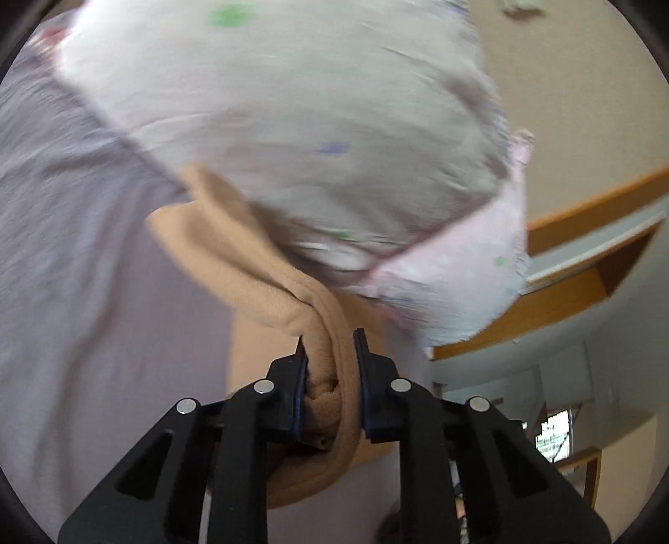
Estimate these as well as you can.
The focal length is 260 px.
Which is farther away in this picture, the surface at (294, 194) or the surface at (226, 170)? the surface at (294, 194)
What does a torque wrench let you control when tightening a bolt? How much turning force is applied
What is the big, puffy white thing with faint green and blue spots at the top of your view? It looks like a pillow in a white, spotted cover.
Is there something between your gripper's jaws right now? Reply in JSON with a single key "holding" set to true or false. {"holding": true}
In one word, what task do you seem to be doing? Folding
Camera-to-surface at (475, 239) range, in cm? 37.9 cm
